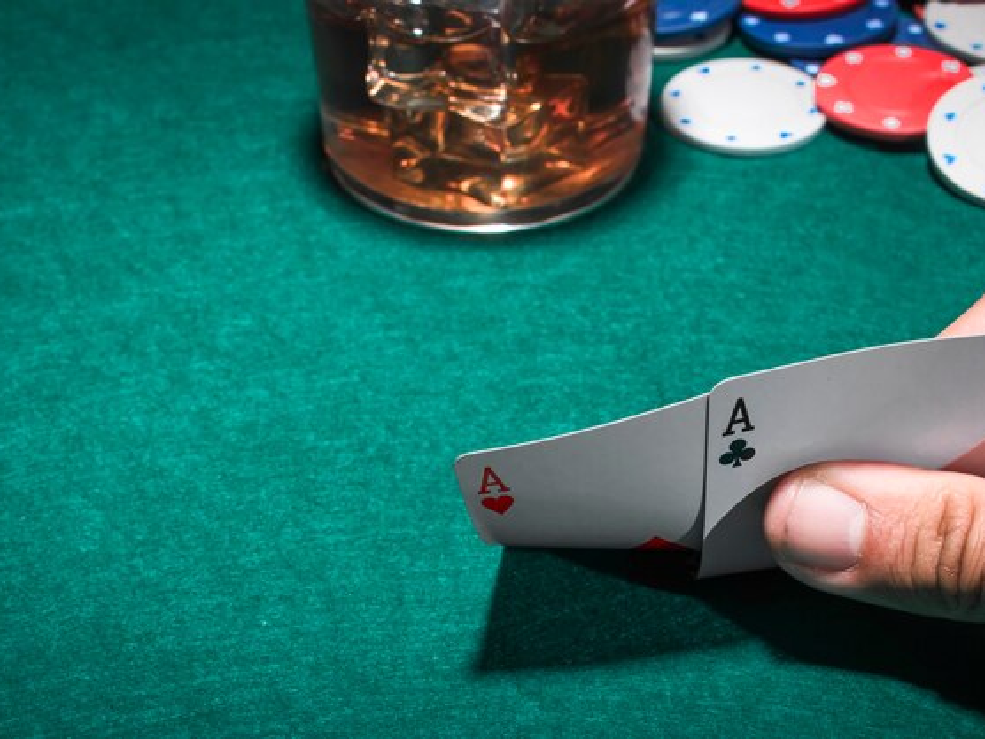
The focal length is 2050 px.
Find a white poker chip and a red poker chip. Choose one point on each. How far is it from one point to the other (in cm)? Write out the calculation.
White poker chip: at (741, 107), depth ≈ 50.0 cm
Red poker chip: at (886, 89), depth ≈ 50.1 cm
Offset across the image ≈ 3.6 cm
Depth offset = 50.1 − 50.0 = 0.1 cm
Distance = √(offset across the image² + depth offset²) = √(3.6² + 0.1²) = 3.6 cm
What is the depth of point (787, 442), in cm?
36.0
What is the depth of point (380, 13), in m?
0.435
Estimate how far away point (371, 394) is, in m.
0.426
